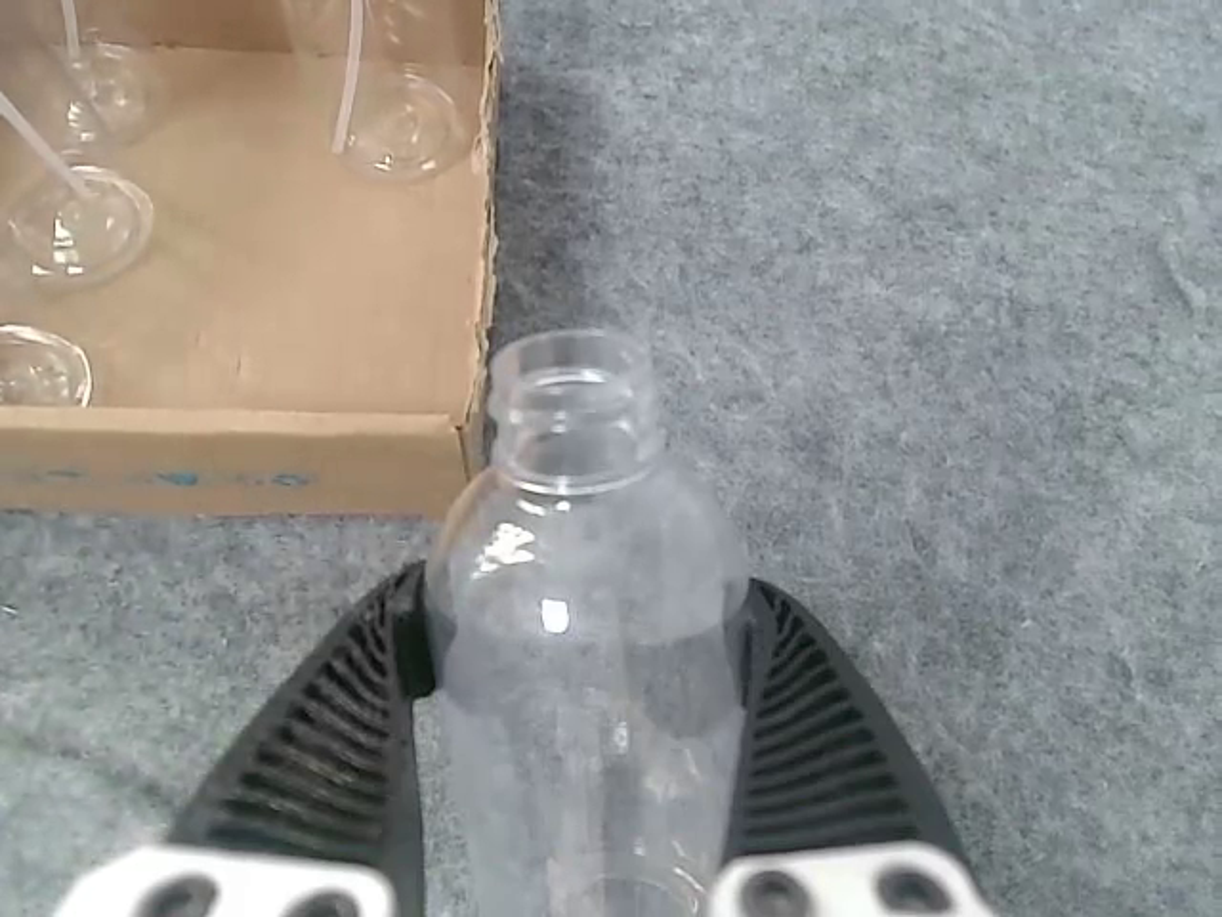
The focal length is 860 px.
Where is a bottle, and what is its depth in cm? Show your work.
Pixel: (587, 577)
Endpoints: (430, 623), (737, 623)
Span in the image = 737 - 430 = 307 px
True span ≈ 4.4 cm
Depth = focal length × true span / span in the image = 860 × 4.4 / 307 = 12.3 cm
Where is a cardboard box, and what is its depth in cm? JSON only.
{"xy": [287, 354], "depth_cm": 23.5}
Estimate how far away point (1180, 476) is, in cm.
24.1
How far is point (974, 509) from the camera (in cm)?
23.2
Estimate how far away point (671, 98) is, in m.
0.281
